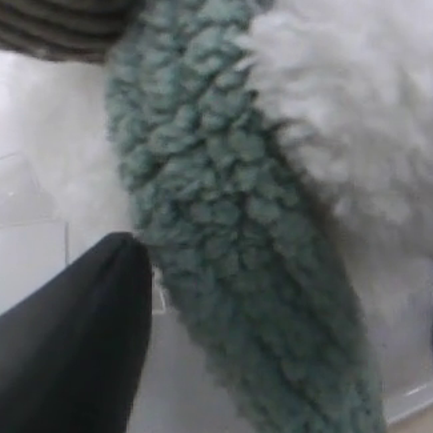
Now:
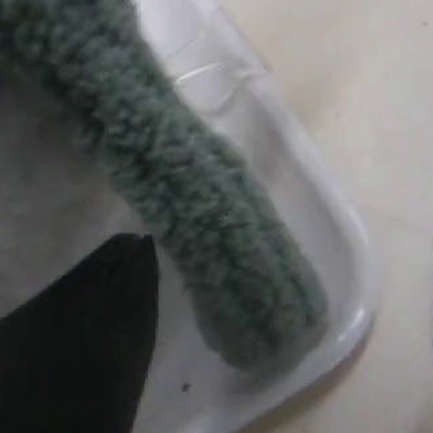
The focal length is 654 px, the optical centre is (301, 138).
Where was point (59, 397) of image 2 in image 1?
on the gripper
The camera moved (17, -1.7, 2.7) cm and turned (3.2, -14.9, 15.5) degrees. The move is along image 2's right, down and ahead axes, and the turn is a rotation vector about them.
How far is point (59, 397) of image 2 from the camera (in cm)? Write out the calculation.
Same point in image 1: it moves with the camera, so can't triangulate
Estimated depth ≈ 7.6 cm
